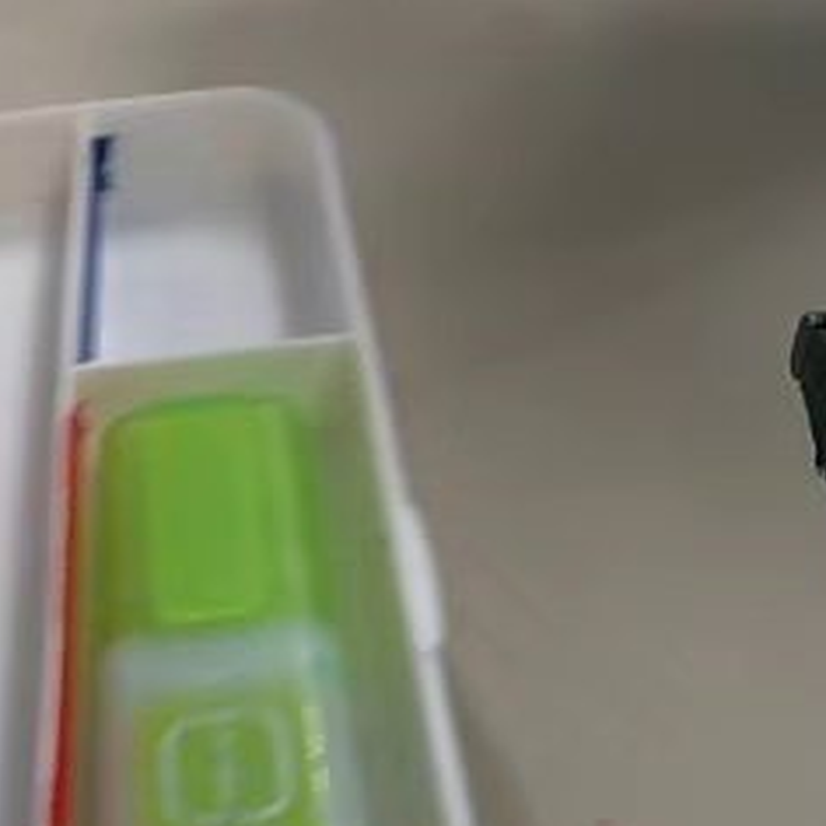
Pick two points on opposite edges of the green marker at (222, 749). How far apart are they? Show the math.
True size ≈ 2.6 cm
Edge pixels: (92, 749), (351, 749)
Apparent size = 351 − 92 = 259 px
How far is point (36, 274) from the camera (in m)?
0.209
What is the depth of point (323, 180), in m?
0.206
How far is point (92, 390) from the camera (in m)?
0.173
